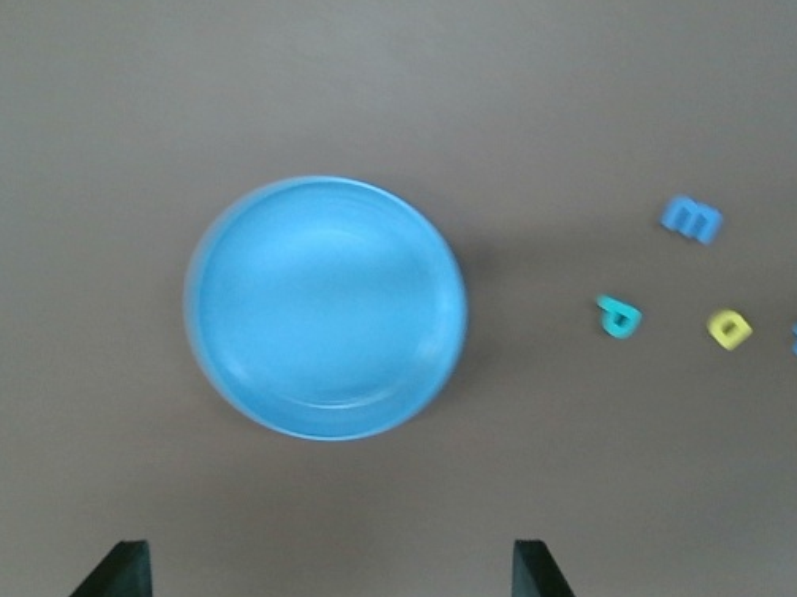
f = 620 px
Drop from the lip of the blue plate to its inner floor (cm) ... 2.0 cm
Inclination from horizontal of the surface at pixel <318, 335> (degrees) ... 2 deg
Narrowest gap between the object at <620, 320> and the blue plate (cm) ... 10.4 cm
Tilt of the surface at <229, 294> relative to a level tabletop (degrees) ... 22 deg
